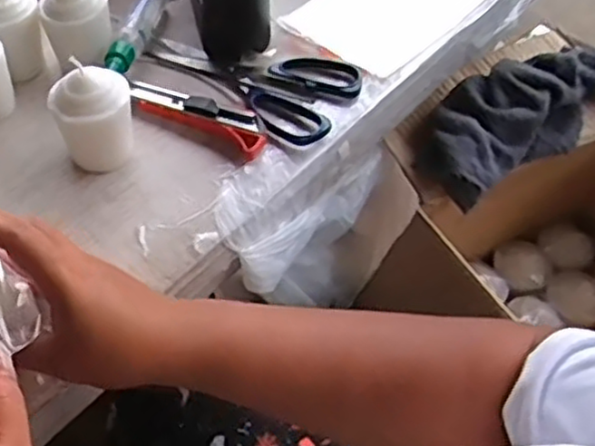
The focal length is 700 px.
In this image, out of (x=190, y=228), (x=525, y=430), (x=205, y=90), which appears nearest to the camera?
(x=525, y=430)

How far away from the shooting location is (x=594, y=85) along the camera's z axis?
2.397 feet

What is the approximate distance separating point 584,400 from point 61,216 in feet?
1.109

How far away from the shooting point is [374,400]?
38.6cm

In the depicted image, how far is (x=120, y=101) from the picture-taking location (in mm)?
487

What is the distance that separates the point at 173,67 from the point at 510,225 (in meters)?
0.417

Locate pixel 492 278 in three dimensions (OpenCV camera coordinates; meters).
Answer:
(0.202, 0.058, 0.788)

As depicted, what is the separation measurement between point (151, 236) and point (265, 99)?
156 millimetres

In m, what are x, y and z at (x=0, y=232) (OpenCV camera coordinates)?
(-0.161, 0.005, 0.360)

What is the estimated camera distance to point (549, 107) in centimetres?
68.3

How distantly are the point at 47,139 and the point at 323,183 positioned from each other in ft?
0.725

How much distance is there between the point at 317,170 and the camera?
0.542m

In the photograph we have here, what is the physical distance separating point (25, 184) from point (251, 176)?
17.0 cm

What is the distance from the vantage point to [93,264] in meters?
0.387

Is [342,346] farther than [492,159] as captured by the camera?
No

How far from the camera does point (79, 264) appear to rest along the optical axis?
14.91 inches

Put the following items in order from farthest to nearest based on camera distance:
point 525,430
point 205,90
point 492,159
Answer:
point 492,159 → point 205,90 → point 525,430

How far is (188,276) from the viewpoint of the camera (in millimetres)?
474

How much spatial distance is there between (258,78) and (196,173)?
0.111 metres

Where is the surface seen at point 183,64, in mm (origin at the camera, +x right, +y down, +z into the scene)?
(-98, -136, 590)

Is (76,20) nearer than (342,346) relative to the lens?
No

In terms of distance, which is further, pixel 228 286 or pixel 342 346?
pixel 228 286

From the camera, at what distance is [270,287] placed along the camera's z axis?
519 mm
